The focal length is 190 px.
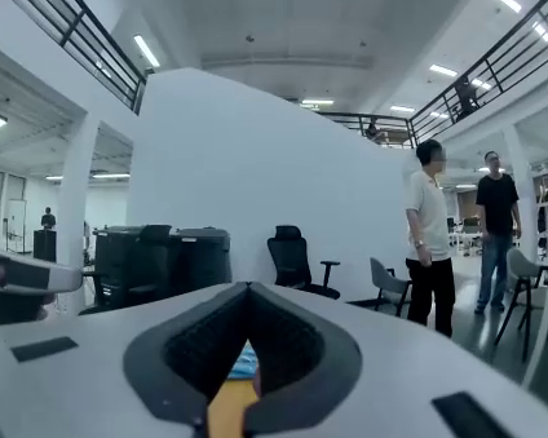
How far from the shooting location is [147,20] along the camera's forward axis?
6.530 feet

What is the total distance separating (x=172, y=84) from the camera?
2.279m

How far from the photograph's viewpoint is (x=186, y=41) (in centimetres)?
337.5

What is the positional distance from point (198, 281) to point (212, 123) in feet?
6.483

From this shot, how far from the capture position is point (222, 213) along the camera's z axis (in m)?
2.318

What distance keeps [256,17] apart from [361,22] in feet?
8.470

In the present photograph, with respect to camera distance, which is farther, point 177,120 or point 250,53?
point 250,53

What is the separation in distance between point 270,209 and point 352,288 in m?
1.481

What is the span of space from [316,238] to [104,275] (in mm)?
2209

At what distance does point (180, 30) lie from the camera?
2.962 metres

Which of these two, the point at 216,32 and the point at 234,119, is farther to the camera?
the point at 216,32

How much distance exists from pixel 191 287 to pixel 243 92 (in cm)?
255.7

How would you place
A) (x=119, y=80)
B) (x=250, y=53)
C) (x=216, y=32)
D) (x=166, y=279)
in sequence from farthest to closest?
1. (x=250, y=53)
2. (x=216, y=32)
3. (x=119, y=80)
4. (x=166, y=279)

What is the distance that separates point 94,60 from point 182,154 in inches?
71.60

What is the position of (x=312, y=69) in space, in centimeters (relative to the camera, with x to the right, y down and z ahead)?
(129.4, -451.5, 490.4)

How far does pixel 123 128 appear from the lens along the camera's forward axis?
1990mm

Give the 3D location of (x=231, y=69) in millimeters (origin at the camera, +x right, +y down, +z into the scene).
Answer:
(-1202, -4550, 4779)

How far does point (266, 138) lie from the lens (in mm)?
2404

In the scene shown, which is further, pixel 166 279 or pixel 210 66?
pixel 210 66

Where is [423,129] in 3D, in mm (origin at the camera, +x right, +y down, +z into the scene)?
(3802, -2059, 3995)

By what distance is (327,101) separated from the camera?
6300mm

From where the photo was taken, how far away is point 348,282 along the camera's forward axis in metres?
2.484

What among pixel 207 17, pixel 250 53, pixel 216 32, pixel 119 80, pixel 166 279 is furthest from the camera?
pixel 250 53
